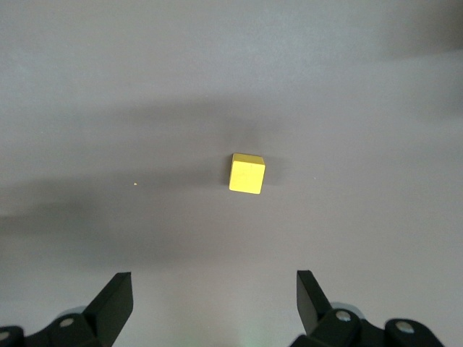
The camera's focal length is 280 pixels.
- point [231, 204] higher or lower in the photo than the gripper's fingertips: higher
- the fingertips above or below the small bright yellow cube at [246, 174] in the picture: below
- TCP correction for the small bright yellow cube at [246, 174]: right 3.3 centimeters, then up 2.9 centimeters
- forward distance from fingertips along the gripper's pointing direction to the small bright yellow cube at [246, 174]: 27.1 centimeters
